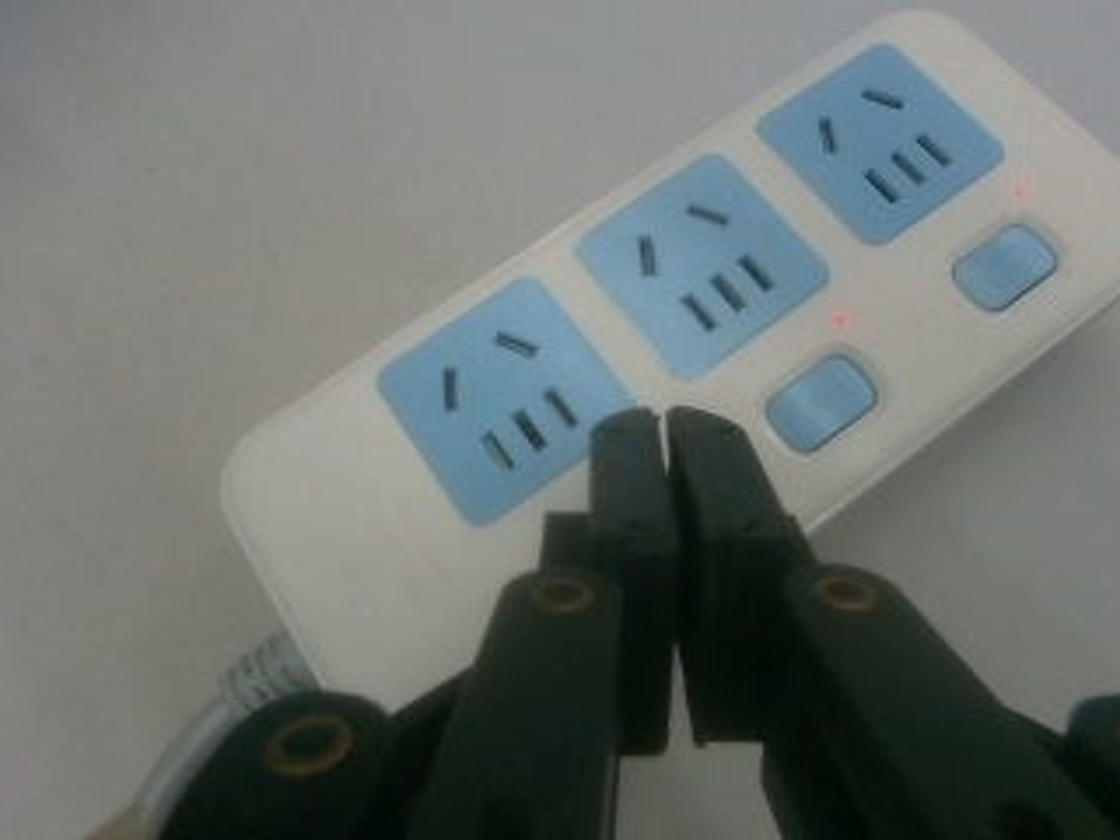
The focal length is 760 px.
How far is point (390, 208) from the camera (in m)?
0.177
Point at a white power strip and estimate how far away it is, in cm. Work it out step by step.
Position in the image: (855, 253)
Endpoints: (295, 635), (1072, 122)
Span in pixels = √((1072 - 295)² + (635 - 122)²) = 931 px
True span ≈ 16.3 cm
Distance from the camera = focal length · true span / span in pixels = 760 · 16.3 / 931 = 13.3 cm
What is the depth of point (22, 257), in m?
0.178
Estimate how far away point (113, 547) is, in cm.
15.6
